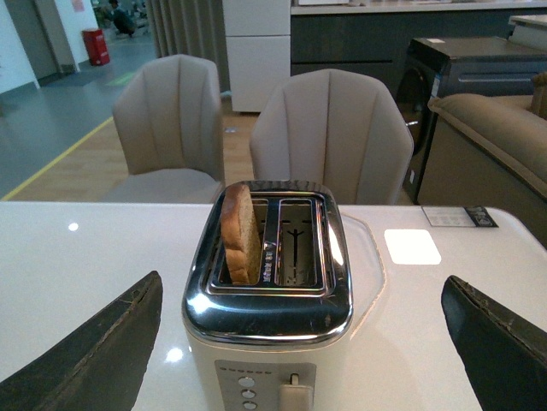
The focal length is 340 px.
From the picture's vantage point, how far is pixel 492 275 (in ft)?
1.903

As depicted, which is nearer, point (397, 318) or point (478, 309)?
point (478, 309)

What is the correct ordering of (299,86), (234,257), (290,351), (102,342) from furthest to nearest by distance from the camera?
(299,86) → (234,257) → (290,351) → (102,342)

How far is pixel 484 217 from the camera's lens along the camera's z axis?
0.713 m

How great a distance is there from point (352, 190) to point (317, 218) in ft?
2.702

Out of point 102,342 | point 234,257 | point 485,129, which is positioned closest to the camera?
point 102,342

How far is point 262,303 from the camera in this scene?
0.291 metres

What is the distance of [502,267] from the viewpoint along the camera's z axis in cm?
59.5

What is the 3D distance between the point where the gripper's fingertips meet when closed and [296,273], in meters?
0.376

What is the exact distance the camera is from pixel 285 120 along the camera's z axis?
1101 millimetres

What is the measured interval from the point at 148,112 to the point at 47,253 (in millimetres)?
931

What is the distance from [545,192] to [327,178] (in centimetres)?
65.5

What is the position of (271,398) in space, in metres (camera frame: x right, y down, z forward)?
(-0.002, 0.171, 0.306)

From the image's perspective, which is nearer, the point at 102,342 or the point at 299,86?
the point at 102,342

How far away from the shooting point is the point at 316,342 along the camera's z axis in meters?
0.270

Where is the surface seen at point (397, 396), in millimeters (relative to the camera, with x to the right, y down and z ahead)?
(151, 229, 414)

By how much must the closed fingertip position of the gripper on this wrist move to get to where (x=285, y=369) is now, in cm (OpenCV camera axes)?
(0.2, 11.0, 18.0)

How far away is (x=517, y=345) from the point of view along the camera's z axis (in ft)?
0.239

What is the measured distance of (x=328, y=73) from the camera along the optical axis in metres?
1.096

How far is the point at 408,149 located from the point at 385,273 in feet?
1.848

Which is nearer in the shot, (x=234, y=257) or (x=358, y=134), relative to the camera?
(x=234, y=257)

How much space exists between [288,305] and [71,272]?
494mm

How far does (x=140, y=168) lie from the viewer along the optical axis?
1526 millimetres

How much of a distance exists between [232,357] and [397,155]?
2.974 ft

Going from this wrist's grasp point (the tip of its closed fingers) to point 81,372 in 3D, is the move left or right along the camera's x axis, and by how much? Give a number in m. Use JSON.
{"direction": "left", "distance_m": 0.044}

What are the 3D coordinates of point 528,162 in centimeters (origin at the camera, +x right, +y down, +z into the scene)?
(82.1, -15.2, 108.5)

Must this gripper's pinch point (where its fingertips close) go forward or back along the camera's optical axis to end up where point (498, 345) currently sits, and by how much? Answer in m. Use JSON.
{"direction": "back", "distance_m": 0.022}
